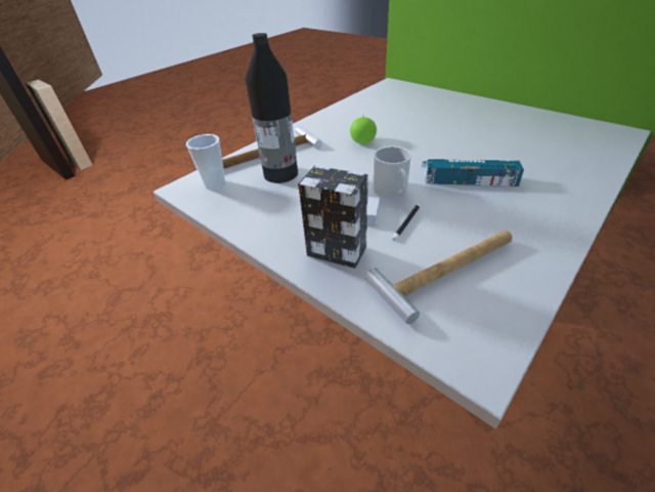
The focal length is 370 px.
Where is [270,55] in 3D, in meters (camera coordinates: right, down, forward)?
(-0.113, -0.379, 0.738)

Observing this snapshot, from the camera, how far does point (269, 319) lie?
63.73 inches

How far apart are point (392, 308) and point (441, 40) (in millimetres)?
1057

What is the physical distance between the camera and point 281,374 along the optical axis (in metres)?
1.42

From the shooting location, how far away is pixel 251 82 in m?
0.75

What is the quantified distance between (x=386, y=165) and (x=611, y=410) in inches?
47.62

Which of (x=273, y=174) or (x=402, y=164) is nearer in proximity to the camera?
(x=402, y=164)

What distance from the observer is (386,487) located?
44.03 inches

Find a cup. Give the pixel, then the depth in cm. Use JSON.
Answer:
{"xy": [208, 160], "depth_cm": 82.9}

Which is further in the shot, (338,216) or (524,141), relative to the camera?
(524,141)

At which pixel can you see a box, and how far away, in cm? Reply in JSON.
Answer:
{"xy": [335, 214], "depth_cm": 60.0}

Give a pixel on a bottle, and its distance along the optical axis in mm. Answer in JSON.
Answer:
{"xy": [271, 113], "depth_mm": 783}

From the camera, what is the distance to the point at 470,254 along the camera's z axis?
2.103 ft

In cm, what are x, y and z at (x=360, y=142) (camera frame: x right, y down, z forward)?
(9.1, -28.1, 100.7)

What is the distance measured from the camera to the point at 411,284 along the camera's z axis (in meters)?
0.60

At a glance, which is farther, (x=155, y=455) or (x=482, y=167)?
(x=155, y=455)

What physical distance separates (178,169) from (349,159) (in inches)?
82.00

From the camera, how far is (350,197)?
56.5 centimetres

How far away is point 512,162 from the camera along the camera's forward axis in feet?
2.71

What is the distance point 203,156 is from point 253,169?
15.8 cm
